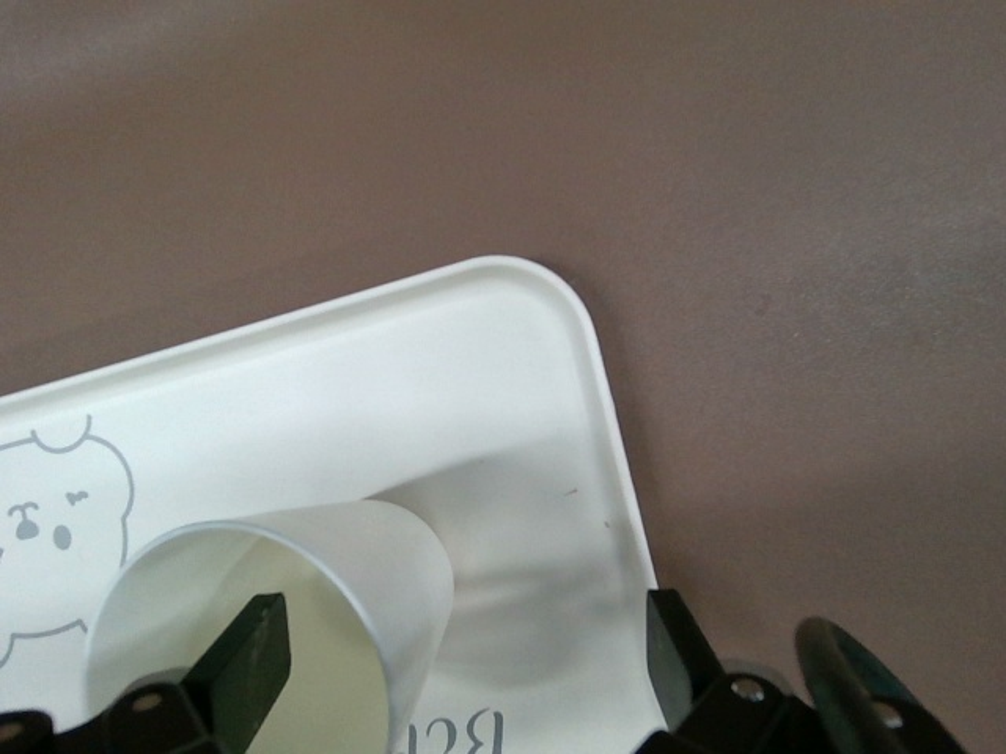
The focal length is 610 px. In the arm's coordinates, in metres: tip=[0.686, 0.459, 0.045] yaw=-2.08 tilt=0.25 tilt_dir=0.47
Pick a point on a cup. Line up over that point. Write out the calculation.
Cup: at (362, 572)
Spot straight below the gripper: (499, 559)
Error right in the picture ≈ -0.018 m
Error up in the picture ≈ 0.014 m (as if seen from straight overhead; perspective puts the point's pixel below the landing spot)
Picture right, in the arm's axes = (cos(yaw), sin(yaw)) = (cos(-2.08), sin(-2.08)) = (-0.487, -0.873)
Picture up, in the arm's axes = (-sin(yaw), cos(yaw)) = (0.873, -0.487)
Move = error right × picture right + error up × picture up = -0.018 × (-0.487, -0.873) + 0.014 × (0.873, -0.487) = (0.021, 0.009) m
Target = tip + move = (0.686, 0.459) + (0.021, 0.009) = (0.707, 0.468) m
Length of the move = √(0.021² + 0.009²) = 0.023 m
Lined up before moving (within 0.02 m)? 0.023 ≥ 0.02, so no
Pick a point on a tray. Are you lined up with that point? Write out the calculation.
Tray: at (445, 393)
Spot straight below the gripper: (499, 559)
Error right in the picture ≈ -0.019 m
Error up in the picture ≈ 0.056 m
Picture right, in the arm's axes = (cos(yaw), sin(yaw)) = (cos(-2.08), sin(-2.08)) = (-0.487, -0.873)
Picture up, in the arm's axes = (-sin(yaw), cos(yaw)) = (0.873, -0.487)
Move = error right × picture right + error up × picture up = -0.019 × (-0.487, -0.873) + 0.056 × (0.873, -0.487) = (0.058, -0.011) m
Target = tip + move = (0.686, 0.459) + (0.058, -0.011) = (0.744, 0.448) m
Length of the move = √(0.058² + (-0.011)²) = 0.059 m
Lined up (within 0.02 m)? 0.059 ≥ 0.02, so no
